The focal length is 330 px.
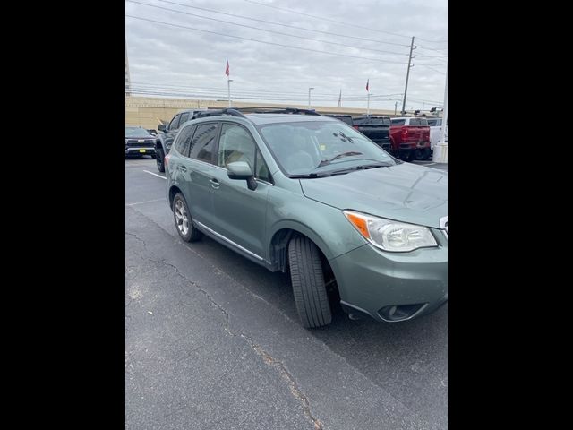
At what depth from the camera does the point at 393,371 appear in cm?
231

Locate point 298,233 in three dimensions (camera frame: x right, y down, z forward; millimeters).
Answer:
(98, 149, 2707)

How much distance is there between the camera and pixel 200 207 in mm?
4109

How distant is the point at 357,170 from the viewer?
3.16 metres

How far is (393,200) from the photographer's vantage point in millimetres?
2469

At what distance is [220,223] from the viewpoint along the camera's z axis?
369 centimetres

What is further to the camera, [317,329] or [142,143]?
[142,143]

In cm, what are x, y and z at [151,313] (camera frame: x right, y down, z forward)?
(-124, 91, 306)

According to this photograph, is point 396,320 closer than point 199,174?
Yes

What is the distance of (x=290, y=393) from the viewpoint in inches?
83.1

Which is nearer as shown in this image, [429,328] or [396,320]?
[396,320]

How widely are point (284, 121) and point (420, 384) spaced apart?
2.69 meters

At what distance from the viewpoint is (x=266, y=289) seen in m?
3.42

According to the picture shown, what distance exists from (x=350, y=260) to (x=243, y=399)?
111 cm

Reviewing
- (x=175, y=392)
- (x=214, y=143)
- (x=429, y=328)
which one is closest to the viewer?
(x=175, y=392)

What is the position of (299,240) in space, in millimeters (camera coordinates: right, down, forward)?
(105, 206, 2680)

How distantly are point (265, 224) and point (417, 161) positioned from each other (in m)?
12.4

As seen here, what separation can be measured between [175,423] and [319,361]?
3.31 ft

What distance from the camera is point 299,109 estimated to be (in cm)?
440

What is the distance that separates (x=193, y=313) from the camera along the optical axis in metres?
3.05

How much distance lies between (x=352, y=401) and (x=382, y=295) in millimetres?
676

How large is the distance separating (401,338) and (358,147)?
2016mm

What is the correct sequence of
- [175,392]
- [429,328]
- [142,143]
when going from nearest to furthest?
[175,392], [429,328], [142,143]
